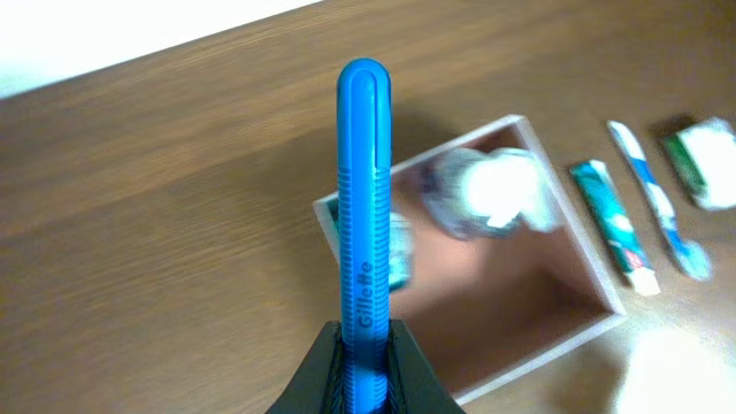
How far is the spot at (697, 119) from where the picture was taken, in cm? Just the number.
43.5
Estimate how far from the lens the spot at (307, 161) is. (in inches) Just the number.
15.9
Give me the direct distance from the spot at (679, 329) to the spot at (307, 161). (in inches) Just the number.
17.3
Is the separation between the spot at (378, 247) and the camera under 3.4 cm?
No
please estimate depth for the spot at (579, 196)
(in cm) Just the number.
41.4
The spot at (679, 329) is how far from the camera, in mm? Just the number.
398
